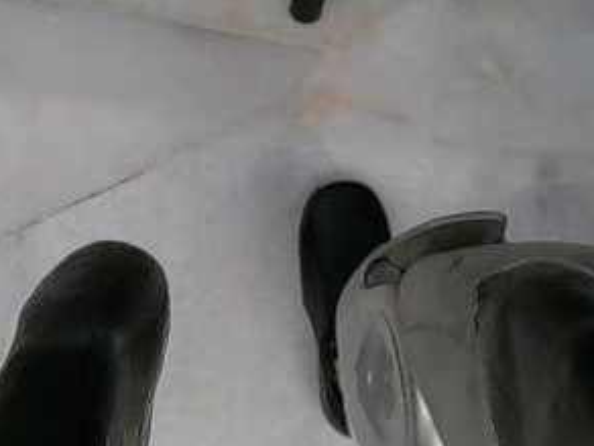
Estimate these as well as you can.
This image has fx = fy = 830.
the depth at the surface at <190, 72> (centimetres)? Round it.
62 centimetres
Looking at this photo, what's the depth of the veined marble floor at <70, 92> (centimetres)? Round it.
62 centimetres
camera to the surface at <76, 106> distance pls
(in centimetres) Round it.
62 centimetres
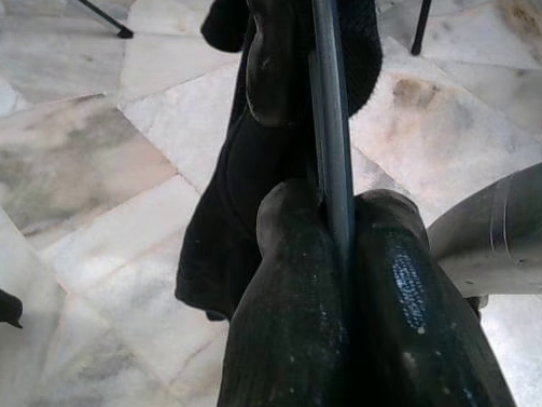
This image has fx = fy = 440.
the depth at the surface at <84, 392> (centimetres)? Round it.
79 centimetres
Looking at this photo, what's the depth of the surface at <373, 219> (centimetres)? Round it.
7 centimetres
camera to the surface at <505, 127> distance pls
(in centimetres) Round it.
96 centimetres
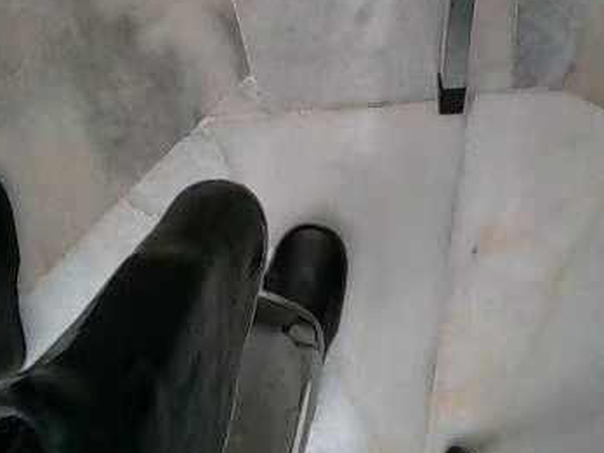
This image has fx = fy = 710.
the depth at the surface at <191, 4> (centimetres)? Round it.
62 centimetres
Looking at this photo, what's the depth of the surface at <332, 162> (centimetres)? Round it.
63 centimetres
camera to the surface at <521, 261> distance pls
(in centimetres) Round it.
62 centimetres
